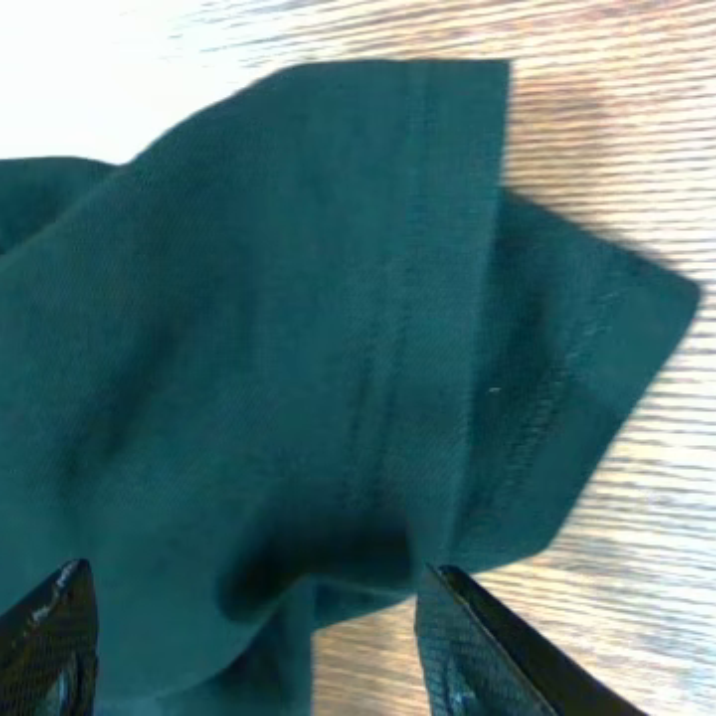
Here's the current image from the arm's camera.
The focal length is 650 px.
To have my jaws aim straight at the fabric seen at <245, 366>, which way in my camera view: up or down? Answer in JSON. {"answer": "up"}
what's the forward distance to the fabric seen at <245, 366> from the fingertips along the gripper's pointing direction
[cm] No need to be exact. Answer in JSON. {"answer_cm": 5}
